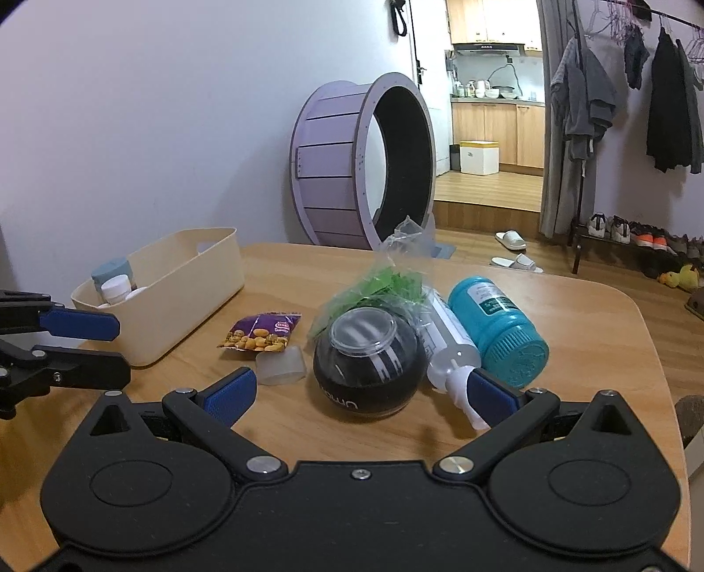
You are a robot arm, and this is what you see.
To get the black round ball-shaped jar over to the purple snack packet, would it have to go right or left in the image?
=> left
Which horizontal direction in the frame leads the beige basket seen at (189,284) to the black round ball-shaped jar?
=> right
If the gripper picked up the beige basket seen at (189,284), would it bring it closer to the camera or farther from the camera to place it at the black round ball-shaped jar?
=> closer
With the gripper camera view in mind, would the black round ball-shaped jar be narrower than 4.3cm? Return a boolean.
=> false
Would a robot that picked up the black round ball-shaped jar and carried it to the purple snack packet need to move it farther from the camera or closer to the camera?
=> farther
